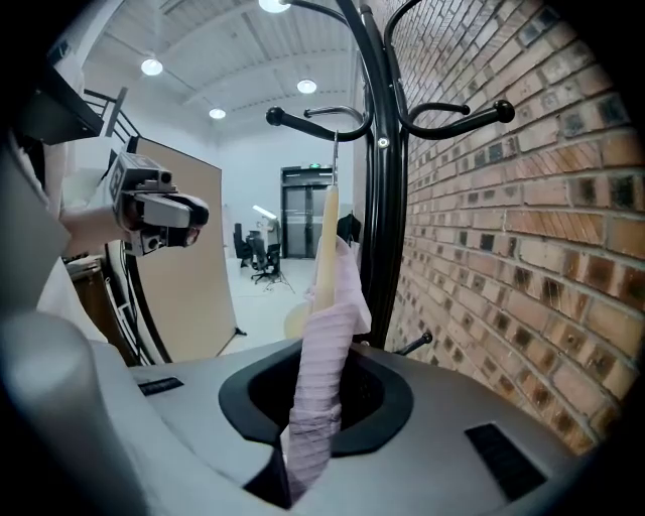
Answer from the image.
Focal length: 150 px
Depth reading at point (409, 187)?
(A) 32 inches
(B) 15 inches
(A) 32 inches
Compute the depth of point (235, 230) in camera coordinates.
(A) 109 inches
(B) 161 inches
(C) 352 inches
(D) 238 inches
(B) 161 inches
If I'm looking through this camera, how far away is point (422, 221)?
(A) 15 inches
(B) 27 inches
(B) 27 inches
